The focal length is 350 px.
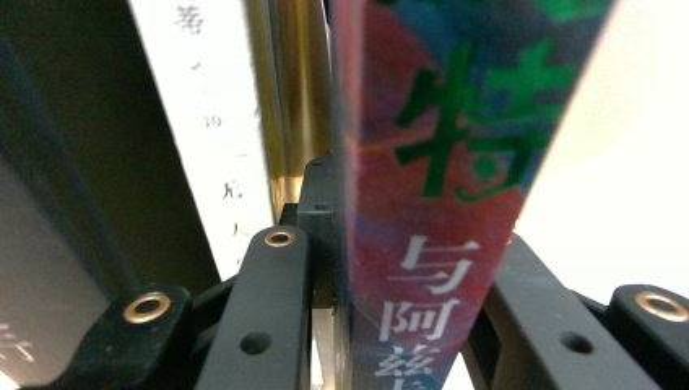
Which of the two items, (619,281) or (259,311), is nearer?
(259,311)

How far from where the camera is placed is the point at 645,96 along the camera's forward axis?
22.7 centimetres

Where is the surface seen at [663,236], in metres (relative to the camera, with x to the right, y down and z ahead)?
(0.219, 0.028, 0.240)

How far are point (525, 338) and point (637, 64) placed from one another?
10.28 inches

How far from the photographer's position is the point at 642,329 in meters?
0.056

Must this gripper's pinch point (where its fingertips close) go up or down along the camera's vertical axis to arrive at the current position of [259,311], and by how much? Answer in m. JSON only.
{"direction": "down", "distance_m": 0.017}

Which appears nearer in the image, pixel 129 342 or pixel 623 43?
pixel 129 342

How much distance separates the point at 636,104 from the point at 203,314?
289 mm

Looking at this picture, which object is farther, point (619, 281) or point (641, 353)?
point (619, 281)

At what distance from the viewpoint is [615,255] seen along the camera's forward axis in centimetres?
22.6

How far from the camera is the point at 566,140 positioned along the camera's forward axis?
0.285 metres

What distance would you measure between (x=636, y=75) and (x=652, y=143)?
46mm

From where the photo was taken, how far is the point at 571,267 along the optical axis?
0.720 ft

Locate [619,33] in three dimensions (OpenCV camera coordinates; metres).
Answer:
(0.181, -0.106, 0.230)

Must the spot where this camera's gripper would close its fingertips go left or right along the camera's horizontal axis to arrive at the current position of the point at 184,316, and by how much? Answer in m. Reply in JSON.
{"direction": "left", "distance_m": 0.036}

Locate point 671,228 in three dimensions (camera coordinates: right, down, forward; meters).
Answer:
(0.227, 0.023, 0.242)

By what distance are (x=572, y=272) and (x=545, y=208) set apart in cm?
5.9

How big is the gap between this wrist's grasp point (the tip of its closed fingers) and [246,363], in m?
0.071

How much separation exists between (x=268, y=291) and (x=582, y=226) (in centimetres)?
25.8

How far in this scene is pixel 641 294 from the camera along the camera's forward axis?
0.063 m

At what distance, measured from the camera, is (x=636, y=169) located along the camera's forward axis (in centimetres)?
24.2

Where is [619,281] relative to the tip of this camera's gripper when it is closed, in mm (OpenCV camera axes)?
(156, 50, 100)

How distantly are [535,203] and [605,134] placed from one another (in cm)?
7.0

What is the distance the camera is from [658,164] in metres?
0.229

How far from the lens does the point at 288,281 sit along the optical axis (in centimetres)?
6.5
